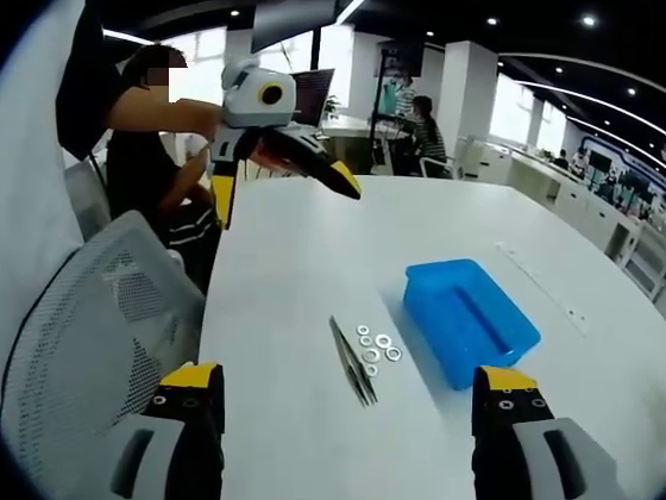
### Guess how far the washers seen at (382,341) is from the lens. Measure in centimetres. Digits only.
28

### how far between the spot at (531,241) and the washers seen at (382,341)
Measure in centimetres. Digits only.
54

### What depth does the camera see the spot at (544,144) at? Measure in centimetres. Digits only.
407

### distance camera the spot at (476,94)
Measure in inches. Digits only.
122

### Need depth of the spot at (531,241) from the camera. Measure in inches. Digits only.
20

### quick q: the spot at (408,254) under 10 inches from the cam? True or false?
False.

